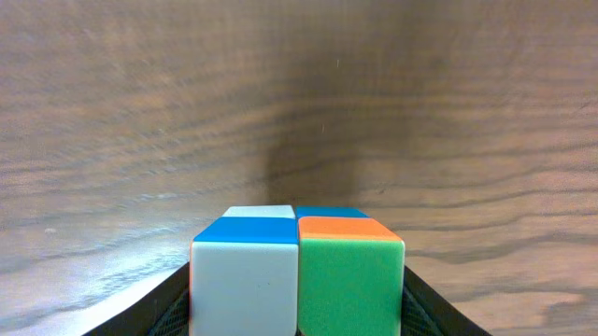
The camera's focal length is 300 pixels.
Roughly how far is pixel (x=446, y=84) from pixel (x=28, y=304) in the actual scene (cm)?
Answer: 22.9
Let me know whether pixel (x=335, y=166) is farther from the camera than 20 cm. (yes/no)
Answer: no
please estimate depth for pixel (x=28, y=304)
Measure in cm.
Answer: 14.1
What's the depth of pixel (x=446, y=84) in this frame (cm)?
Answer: 15.3
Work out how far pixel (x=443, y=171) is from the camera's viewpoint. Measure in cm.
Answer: 15.5
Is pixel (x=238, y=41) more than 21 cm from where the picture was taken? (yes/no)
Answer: no
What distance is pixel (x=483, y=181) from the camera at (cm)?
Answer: 15.7
